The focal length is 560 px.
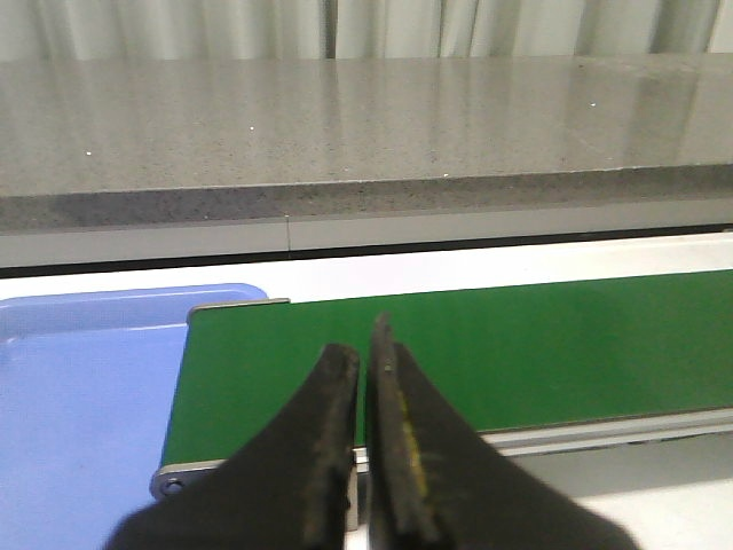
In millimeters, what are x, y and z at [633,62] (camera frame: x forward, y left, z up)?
(1121, -527, 370)

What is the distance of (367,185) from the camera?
0.602 meters

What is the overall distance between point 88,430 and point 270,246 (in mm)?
269

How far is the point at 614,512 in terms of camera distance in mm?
374

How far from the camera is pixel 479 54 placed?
1139 millimetres

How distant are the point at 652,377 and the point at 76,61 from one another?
115.3 cm

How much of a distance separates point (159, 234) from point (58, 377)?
7.26 inches

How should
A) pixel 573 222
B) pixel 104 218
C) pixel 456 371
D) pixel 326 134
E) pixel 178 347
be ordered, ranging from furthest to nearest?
pixel 326 134, pixel 573 222, pixel 104 218, pixel 178 347, pixel 456 371

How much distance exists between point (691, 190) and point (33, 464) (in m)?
0.701

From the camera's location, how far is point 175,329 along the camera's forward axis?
1.730ft

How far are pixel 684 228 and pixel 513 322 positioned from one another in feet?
1.282

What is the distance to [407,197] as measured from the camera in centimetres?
61.6

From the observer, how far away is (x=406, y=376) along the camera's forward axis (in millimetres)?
99

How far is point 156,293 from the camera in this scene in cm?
52.7

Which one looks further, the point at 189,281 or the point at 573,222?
the point at 573,222

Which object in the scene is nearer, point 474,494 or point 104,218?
point 474,494

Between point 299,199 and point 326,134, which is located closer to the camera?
point 299,199

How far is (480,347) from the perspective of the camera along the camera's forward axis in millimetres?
406

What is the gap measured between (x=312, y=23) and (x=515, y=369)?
2.883 feet

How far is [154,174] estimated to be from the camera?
610 millimetres

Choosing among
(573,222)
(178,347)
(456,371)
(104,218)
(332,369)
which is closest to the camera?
(332,369)

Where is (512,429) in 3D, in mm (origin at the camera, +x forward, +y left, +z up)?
(342, -88, -109)

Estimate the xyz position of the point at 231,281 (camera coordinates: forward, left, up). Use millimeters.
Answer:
(601, 145, -34)
